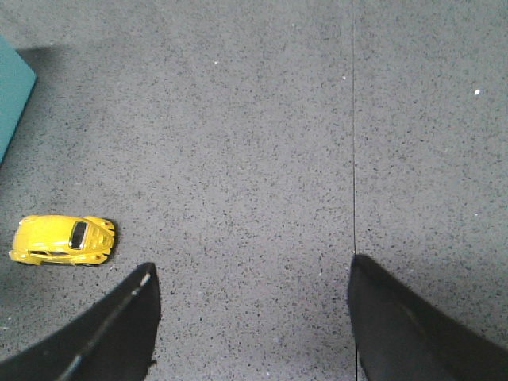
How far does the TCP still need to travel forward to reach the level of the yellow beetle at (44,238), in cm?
Approx. 22.1 cm

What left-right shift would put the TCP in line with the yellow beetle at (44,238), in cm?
Left by 19.5 cm

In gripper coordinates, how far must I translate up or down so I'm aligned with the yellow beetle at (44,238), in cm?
Down by 10.5 cm

